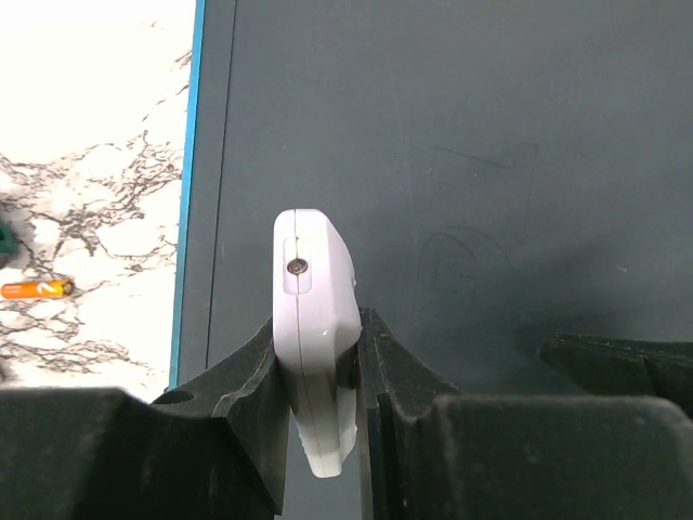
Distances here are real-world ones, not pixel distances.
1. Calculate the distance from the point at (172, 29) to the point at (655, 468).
Approximately 29.4 cm.
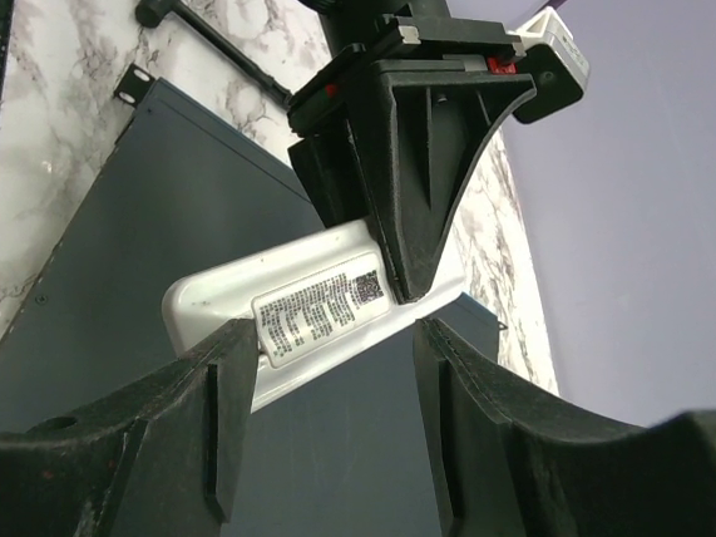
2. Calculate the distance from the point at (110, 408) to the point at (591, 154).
Approximately 80.4 cm.
